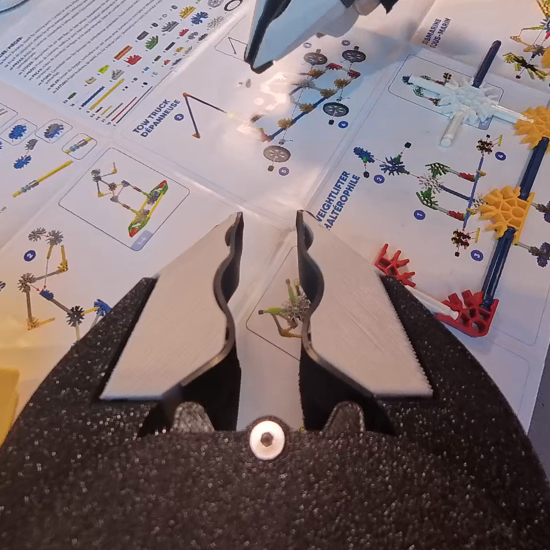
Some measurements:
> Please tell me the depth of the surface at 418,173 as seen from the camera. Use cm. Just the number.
19.1
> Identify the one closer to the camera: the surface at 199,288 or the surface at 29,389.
surface at 199,288
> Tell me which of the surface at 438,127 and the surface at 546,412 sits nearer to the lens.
surface at 546,412
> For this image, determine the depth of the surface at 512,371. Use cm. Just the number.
15.4
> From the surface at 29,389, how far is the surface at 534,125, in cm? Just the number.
33.6
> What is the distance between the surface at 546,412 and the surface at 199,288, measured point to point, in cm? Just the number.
17.1
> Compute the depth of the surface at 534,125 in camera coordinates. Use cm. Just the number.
19.2
